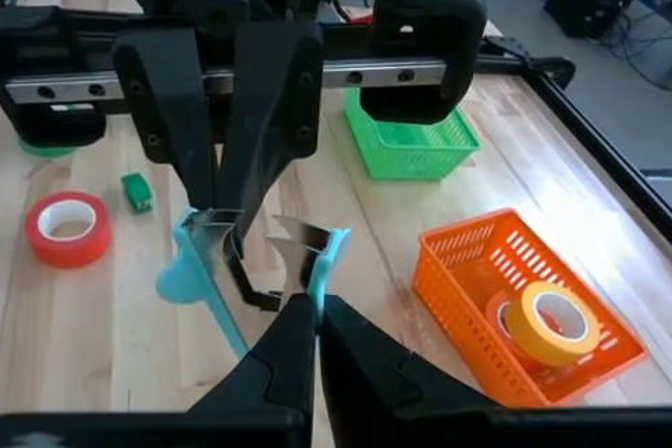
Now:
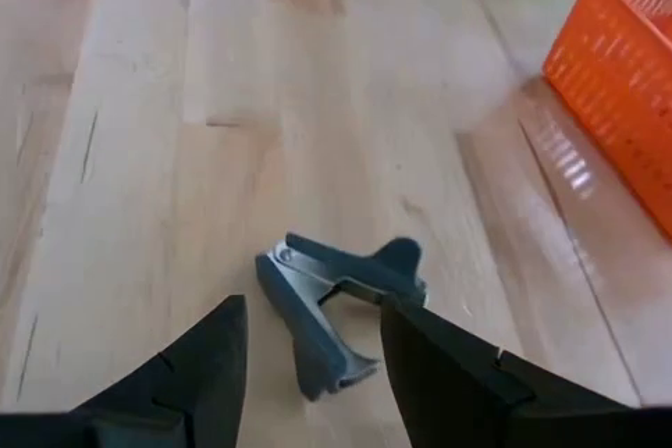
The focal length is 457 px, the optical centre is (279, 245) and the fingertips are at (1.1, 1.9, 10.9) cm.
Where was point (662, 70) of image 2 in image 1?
[466, 308]
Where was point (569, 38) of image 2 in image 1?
[421, 275]
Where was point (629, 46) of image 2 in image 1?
[450, 290]
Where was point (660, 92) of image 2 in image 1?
[469, 319]
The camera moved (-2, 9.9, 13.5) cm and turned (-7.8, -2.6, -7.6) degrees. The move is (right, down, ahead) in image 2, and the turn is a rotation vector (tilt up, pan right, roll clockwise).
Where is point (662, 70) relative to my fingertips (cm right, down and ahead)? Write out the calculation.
Same point in image 1: (466, 308)
Lens distortion: small
With the camera's turn undone = (466, 308) rotated by (7.8, 2.6, 7.6) degrees = (482, 272)
Shift in y = 272 - 70 = 202 px
Pixels from centre = 272 - 245 = 27 px
Depth = (focal length * move down - pixels from centre * move ahead) / shift = (457 * 9.9 - 27 * 13.5) / 202 = (4524.3 - 364.5) / 202 = 4159.8 / 202 = 20.6 cm
Right of the camera: about 17.6 cm
Down from the camera: about -8.0 cm
Offset = (right, down, depth) - fingertips = (17.6, -8.0, 20.6) - (1.1, 1.9, 10.9) = (16.5, -9.9, 9.7) cm
Between the fingers? no
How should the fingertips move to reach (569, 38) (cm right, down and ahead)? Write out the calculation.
Same point in image 1: (421, 275)
Lens distortion: small
With the camera's turn undone = (421, 275) rotated by (7.8, 2.6, 7.6) degrees = (442, 233)
Shift in y = 233 - 38 = 195 px
Pixels from centre = 233 - 245 = -12 px
Depth = (focal length * move down - pixels from centre * move ahead) / shift = (457 * 9.9 - (-12) * 13.5) / 195 = (4524.3 - (-162)) / 195 = 4686.3 / 195 = 24.0 cm
Right of the camera: about 15.5 cm
Down from the camera: about -11.0 cm
Offset = (right, down, depth) - fingertips = (15.5, -11.0, 24.0) - (1.1, 1.9, 10.9) = (14.4, -12.9, 13.1) cm
Between the fingers? no
